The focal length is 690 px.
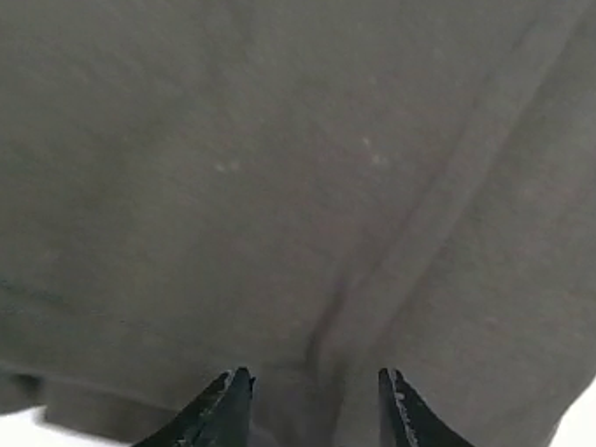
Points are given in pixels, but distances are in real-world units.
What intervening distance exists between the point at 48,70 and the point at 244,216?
54 mm

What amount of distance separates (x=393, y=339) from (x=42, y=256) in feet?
0.284

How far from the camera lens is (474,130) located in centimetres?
17.1

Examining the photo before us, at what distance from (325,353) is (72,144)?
78 mm

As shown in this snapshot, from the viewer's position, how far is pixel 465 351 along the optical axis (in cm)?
17.7

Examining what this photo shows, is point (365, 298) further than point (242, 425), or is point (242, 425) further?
point (365, 298)

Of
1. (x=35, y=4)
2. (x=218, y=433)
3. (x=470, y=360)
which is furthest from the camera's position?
(x=470, y=360)

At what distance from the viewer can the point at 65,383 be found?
165mm

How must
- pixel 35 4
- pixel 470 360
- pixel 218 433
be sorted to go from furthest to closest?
pixel 470 360, pixel 35 4, pixel 218 433

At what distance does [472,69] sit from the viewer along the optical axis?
170mm

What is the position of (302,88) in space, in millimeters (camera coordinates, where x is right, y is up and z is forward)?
(1, 32, 167)

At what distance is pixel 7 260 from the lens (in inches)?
6.15

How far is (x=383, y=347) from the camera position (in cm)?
17.5

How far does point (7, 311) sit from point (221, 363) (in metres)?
0.050

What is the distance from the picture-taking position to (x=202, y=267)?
16.9 cm

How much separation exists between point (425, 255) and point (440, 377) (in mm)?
33

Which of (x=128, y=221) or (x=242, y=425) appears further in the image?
(x=128, y=221)

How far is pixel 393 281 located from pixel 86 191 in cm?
7.7

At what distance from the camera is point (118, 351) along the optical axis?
165 mm

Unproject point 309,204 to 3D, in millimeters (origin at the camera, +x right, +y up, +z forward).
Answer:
(3, 5, 170)

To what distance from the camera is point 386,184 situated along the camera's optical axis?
171 mm

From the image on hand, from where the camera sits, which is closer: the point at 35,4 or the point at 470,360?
the point at 35,4

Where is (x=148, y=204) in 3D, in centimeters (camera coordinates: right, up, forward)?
(-3.5, 0.4, 16.5)
